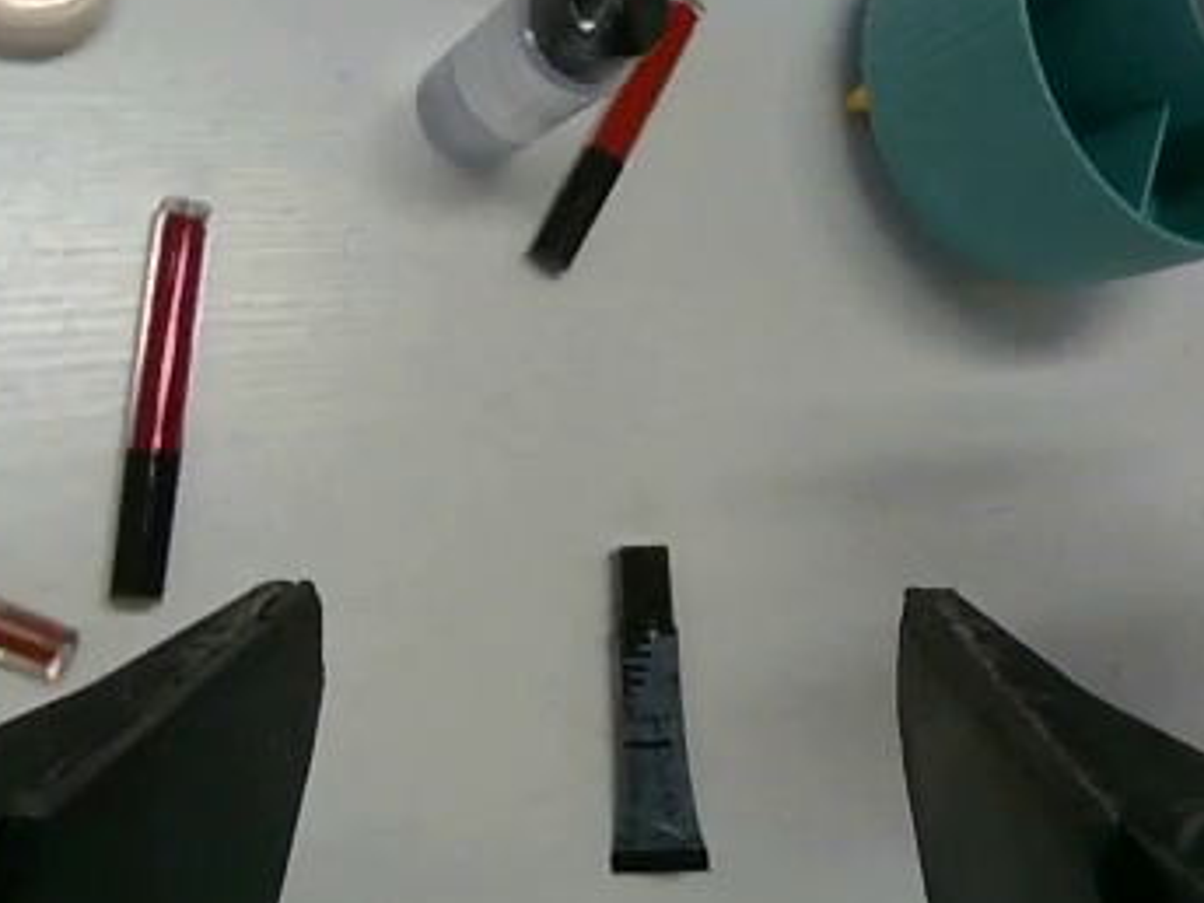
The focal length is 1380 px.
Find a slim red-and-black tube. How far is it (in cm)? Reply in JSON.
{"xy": [183, 222], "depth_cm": 35.7}
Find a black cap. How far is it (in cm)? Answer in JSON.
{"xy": [603, 8], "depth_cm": 32.8}
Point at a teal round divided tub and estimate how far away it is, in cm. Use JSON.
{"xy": [1016, 183], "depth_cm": 42.2}
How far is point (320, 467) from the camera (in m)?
0.38
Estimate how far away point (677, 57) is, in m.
0.44
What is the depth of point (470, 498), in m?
0.40
